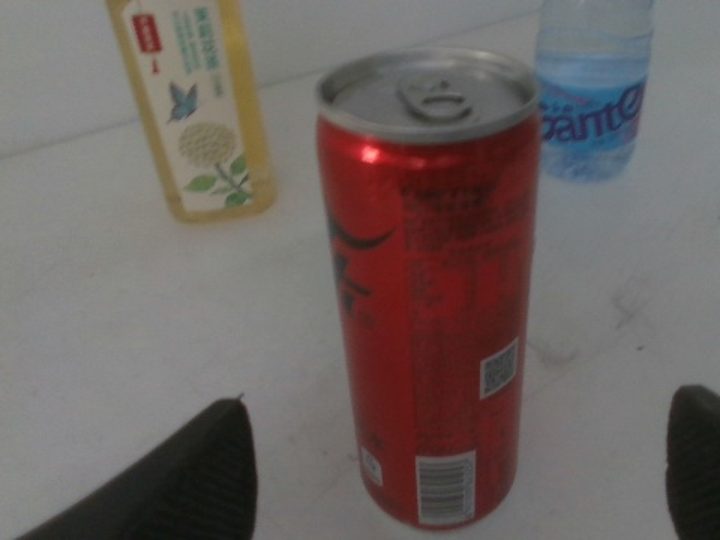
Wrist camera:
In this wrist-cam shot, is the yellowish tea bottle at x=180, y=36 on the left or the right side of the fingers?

left

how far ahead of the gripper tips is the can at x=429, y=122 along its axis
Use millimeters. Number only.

57

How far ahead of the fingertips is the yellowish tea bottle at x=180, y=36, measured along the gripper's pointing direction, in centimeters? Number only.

24.0

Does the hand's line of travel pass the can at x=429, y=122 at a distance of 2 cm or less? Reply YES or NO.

NO

